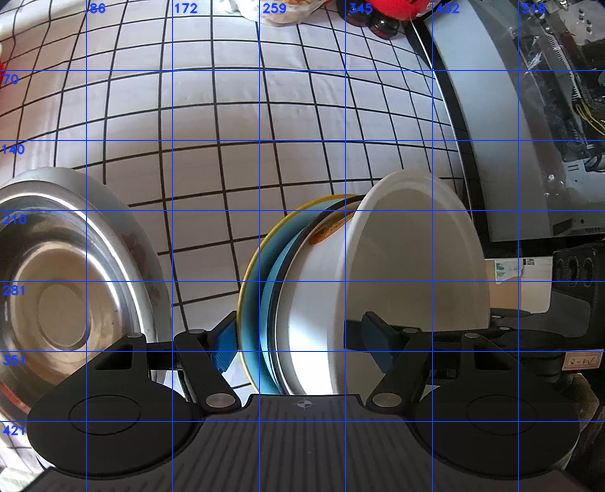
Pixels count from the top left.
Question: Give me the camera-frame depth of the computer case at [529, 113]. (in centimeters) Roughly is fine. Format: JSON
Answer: {"answer_cm": 21}

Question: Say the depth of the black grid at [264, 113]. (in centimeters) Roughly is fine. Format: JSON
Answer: {"answer_cm": 23}

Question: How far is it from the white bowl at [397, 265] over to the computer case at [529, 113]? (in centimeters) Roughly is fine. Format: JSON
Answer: {"answer_cm": 24}

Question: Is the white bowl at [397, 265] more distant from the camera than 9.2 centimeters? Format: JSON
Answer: {"answer": true}

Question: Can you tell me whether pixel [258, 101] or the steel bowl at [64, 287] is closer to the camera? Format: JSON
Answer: {"answer": "steel bowl at [64, 287]"}

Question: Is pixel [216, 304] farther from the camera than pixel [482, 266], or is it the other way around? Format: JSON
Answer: {"answer": "pixel [216, 304]"}

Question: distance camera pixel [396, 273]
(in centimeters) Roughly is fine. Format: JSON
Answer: {"answer_cm": 18}

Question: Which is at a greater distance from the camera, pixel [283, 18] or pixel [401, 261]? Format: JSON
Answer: {"answer": "pixel [283, 18]"}

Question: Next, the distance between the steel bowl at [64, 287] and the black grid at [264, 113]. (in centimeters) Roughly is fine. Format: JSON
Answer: {"answer_cm": 22}

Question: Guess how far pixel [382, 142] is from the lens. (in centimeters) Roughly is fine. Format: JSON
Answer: {"answer_cm": 28}

